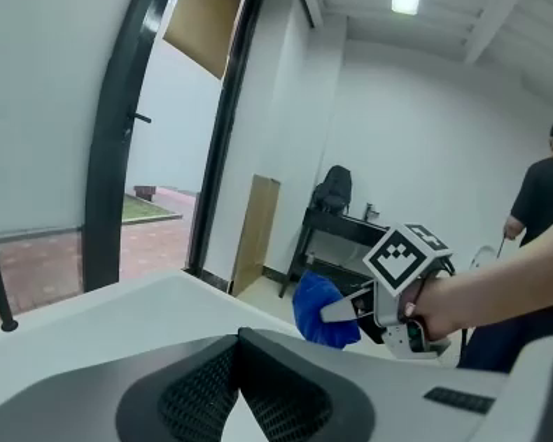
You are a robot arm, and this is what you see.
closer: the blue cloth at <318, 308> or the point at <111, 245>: The blue cloth at <318, 308>.
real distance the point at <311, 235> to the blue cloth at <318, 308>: 178.5 centimetres.
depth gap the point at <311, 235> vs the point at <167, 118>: 107.8 centimetres.
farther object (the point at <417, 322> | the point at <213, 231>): The point at <213, 231>.
